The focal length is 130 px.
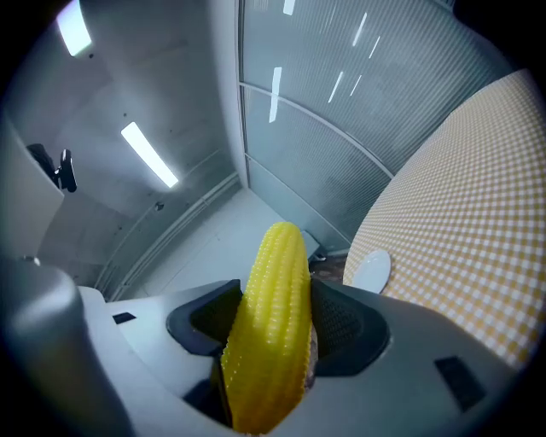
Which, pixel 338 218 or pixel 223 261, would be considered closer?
pixel 338 218

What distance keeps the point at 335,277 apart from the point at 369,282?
1758 millimetres

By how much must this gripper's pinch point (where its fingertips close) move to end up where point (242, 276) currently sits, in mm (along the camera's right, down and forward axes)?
(-697, 1203, 2567)

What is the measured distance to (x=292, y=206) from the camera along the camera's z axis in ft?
7.462

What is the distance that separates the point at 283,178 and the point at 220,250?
2.130 metres

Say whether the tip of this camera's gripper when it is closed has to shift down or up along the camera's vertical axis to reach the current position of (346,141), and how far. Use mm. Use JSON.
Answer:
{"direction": "up", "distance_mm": 666}

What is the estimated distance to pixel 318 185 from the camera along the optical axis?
1.450 meters

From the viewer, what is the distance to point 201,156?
2.726m

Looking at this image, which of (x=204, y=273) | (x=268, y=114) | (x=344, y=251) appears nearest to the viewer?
(x=268, y=114)

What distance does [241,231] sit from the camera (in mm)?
2987

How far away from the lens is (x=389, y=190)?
545mm

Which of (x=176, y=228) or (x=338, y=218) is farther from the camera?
(x=176, y=228)

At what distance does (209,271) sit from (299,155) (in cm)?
288.1

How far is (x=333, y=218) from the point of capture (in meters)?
1.681

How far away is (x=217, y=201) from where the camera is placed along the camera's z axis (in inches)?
126.78

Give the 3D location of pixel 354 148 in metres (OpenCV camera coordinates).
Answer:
(0.625, -0.557, 0.849)

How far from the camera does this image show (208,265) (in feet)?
8.772

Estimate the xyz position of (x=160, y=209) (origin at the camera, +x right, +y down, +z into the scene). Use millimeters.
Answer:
(-2020, -168, 1863)

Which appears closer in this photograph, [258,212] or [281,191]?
[281,191]

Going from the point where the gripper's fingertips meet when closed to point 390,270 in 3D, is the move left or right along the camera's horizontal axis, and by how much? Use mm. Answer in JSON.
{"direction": "right", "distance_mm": 290}

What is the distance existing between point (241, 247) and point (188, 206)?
5.927 ft

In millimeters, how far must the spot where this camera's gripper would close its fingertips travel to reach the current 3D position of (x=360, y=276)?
362

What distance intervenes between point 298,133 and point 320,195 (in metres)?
0.760

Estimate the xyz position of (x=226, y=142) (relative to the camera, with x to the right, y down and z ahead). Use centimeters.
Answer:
(-93.3, -148.9, 221.2)

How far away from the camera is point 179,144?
209.5 centimetres

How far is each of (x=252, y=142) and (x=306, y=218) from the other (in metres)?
1.501

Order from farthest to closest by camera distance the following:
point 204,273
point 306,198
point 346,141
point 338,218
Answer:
point 204,273, point 306,198, point 338,218, point 346,141
